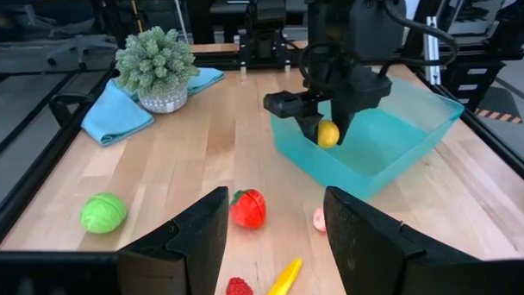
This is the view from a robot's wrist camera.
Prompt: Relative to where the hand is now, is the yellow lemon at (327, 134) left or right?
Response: The answer is right.

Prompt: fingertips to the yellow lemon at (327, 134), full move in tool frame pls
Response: The gripper should go 99 mm to the right, 62 mm down and 297 mm forward.

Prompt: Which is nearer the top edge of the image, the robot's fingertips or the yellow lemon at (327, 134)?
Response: The yellow lemon at (327, 134) is nearer the top of the image than the robot's fingertips.

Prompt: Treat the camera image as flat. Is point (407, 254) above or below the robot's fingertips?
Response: In the camera image, point (407, 254) is below the robot's fingertips.

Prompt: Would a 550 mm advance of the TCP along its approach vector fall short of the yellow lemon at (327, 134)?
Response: no

